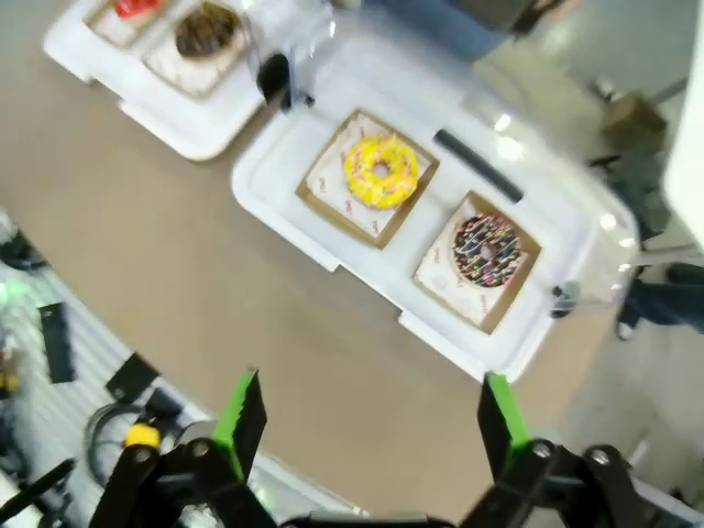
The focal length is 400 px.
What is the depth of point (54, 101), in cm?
47.5
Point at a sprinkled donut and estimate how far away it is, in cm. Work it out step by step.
Position in the image: (485, 244)
Opposite edges: (481, 286), (491, 214)
Apparent size = √((491 - 481)² + (286 - 214)²) = 73 px
Real size ≈ 9.3 cm
Depth = focal length × real size / apparent size = 400 × 9.3 / 73 = 51.0 cm
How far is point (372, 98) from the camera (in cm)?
50.9
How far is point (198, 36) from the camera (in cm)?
48.2
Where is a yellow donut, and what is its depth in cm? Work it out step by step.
Position in the image: (377, 191)
Opposite edges: (346, 174), (418, 170)
Apparent size = √((418 - 346)² + (174 - 170)²) = 72 px
Real size ≈ 9.2 cm
Depth = focal length × real size / apparent size = 400 × 9.2 / 72 = 51.1 cm
